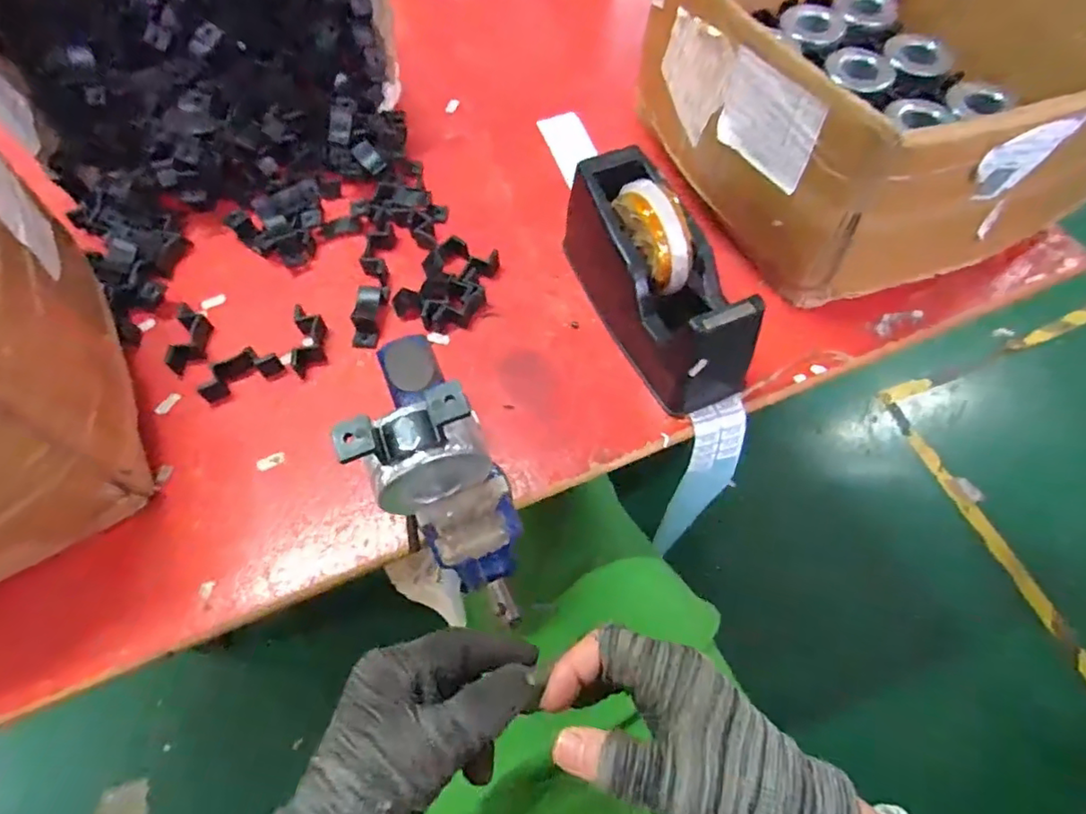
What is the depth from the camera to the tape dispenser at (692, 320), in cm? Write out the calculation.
Edge pixels: (577, 165), (741, 392)
Real span across the view ≈ 21.9 cm
Span in pixels = √((741 - 577)² + (392 - 165)²) = 280 px
Focal length ≈ 590 px
Distance = focal length · real span / span in pixels = 590 · 21.9 / 280 = 46.1 cm
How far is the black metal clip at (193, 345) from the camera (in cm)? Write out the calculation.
Edge pixels: (198, 311), (181, 375)
Real span across the view ≈ 5.6 cm
Span in pixels = √((198 - 181)² + (375 - 311)²) = 66 px
Distance = focal length · real span / span in pixels = 590 · 5.6 / 66 = 50.1 cm
